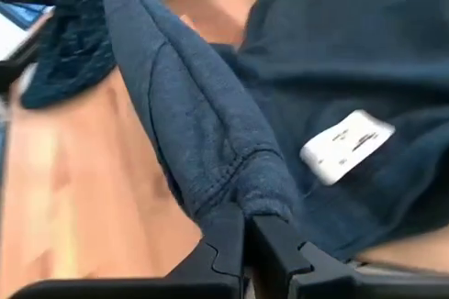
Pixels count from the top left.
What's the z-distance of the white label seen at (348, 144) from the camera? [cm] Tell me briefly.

The estimated depth of the white label seen at (348, 144) from the camera is 20.1 centimeters.

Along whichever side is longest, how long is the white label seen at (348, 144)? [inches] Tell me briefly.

At full length, the white label seen at (348, 144) measures close to 2.2 inches.

